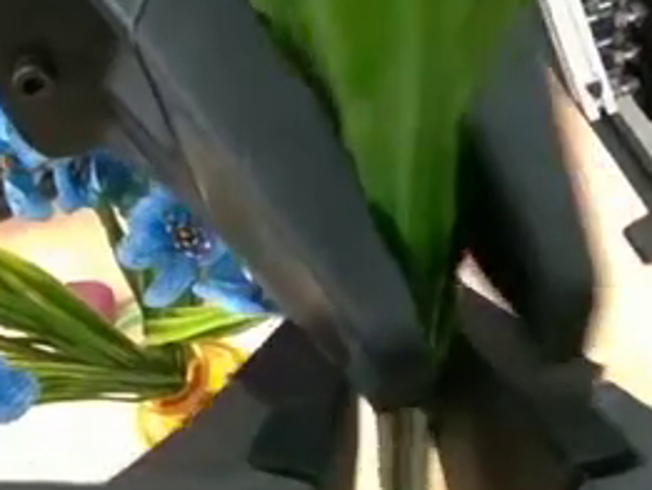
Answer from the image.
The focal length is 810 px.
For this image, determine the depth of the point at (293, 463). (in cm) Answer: roughly 6.2cm
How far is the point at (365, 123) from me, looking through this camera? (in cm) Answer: roughly 7.2cm
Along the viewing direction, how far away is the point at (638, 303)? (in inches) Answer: roughly 17.3in
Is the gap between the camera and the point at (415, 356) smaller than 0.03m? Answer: no
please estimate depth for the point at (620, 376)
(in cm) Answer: roughly 42.2cm
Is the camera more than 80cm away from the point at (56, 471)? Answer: no
